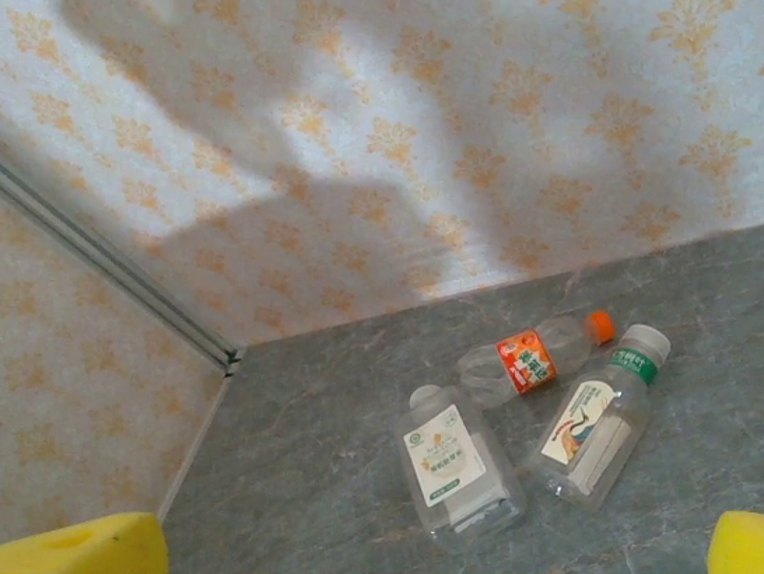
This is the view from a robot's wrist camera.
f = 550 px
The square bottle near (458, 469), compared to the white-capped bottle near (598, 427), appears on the left side in the image.
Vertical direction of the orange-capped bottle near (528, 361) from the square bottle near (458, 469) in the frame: up
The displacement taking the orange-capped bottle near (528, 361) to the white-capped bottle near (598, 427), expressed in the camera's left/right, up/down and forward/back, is 4.1 centimeters to the right, 4.7 centimeters down and 8.7 centimeters back.
